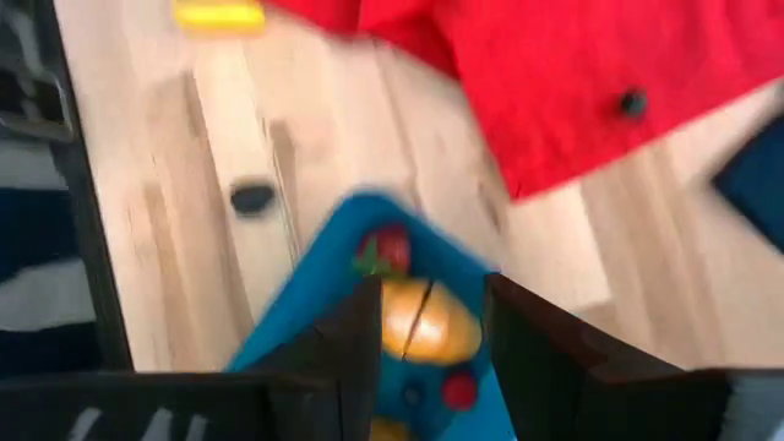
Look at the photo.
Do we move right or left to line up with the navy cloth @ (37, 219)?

left

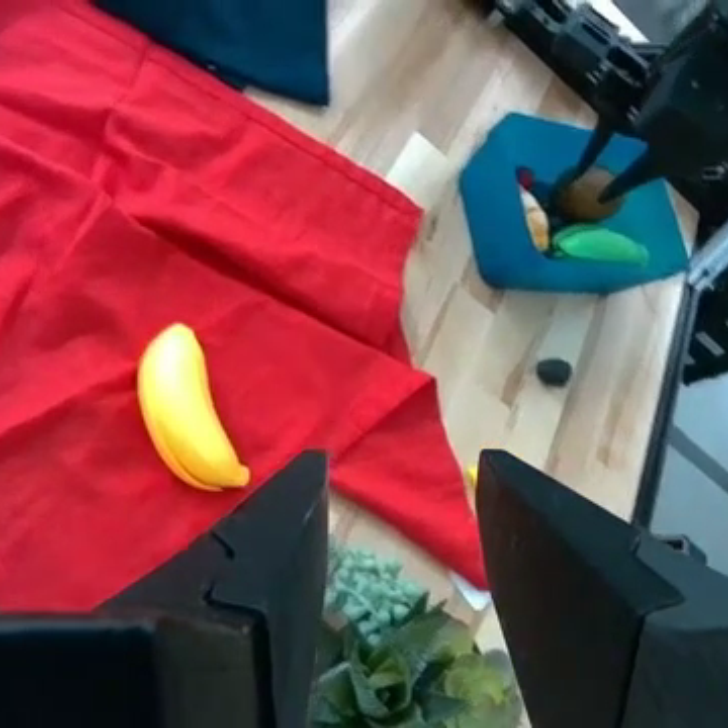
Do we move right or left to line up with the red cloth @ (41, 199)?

left

